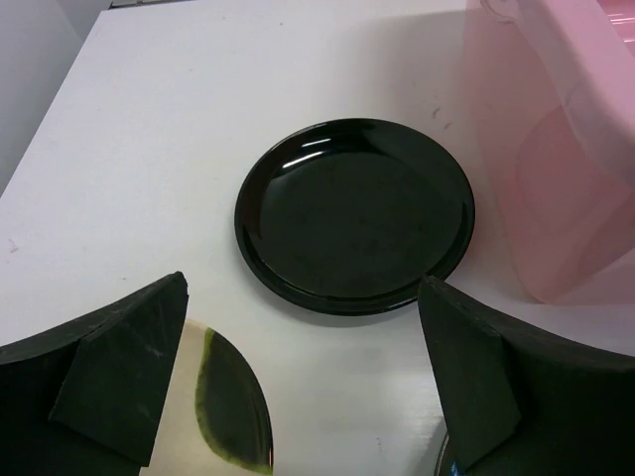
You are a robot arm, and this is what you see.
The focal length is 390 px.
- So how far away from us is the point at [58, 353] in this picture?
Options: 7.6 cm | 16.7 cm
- 7.6 cm
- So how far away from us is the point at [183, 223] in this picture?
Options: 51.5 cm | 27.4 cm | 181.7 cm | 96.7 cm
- 27.4 cm
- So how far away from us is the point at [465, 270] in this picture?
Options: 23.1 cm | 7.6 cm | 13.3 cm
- 23.1 cm
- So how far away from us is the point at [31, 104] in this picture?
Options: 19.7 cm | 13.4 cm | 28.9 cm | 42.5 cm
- 42.5 cm
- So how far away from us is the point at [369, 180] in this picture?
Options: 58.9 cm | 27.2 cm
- 27.2 cm
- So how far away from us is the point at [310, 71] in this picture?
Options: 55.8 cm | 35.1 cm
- 35.1 cm
